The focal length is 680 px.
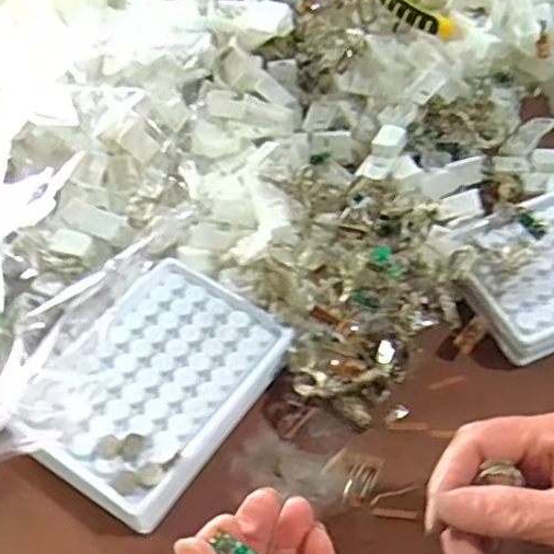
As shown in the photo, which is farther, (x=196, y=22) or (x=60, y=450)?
(x=196, y=22)

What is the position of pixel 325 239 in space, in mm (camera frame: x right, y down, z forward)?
(28, -22, 390)

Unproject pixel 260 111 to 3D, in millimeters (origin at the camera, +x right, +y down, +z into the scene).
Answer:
(-11, -111, 458)

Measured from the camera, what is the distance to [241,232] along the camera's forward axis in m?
0.426

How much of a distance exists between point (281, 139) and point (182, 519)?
0.845 ft

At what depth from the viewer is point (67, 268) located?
414 millimetres

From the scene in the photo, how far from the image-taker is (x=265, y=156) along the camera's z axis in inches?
17.67

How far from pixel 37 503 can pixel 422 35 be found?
1.418ft

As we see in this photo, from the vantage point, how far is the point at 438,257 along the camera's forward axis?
39.4 centimetres

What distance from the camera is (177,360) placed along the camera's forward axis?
0.371 metres

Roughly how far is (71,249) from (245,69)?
0.548ft

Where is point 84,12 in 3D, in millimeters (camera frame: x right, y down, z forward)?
(-132, -182, 478)

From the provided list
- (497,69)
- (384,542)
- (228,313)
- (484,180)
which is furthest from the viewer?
(497,69)

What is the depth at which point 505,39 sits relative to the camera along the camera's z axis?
539mm

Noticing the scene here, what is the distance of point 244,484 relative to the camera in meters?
0.354

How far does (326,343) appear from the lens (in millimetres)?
392

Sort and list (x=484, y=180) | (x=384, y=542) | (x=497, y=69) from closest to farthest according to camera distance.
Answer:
(x=384, y=542)
(x=484, y=180)
(x=497, y=69)

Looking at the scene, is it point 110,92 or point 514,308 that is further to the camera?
point 110,92

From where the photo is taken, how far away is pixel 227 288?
39.9cm

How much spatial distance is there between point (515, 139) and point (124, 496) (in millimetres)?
391

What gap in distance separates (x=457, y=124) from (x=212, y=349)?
276mm

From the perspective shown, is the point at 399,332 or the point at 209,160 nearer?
the point at 399,332
